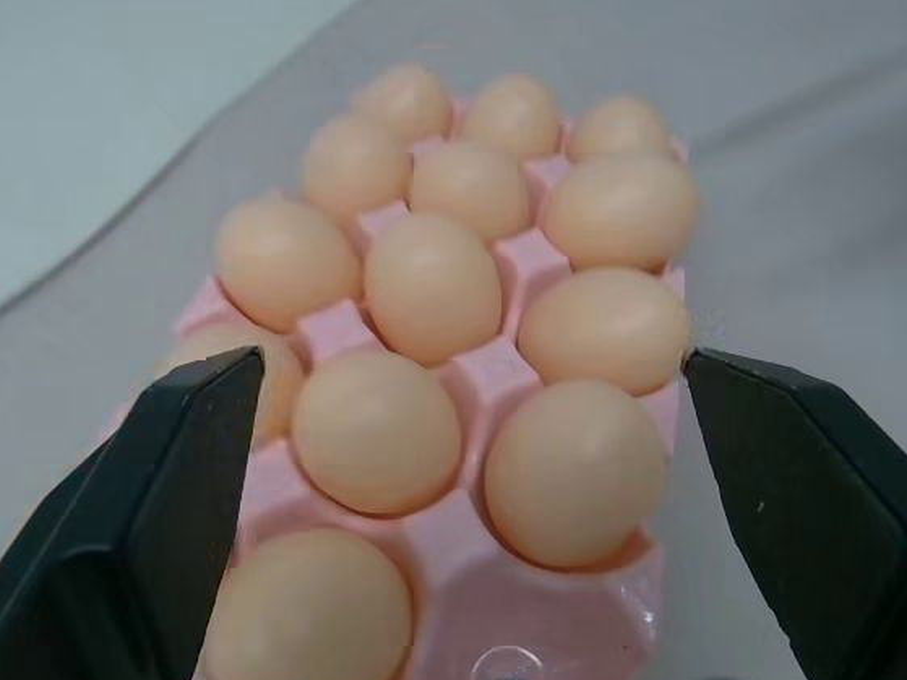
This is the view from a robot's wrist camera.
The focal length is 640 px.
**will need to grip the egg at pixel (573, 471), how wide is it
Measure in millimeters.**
Somewhere near 43 mm.

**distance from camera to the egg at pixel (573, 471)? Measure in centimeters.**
Maybe 13.4 cm.

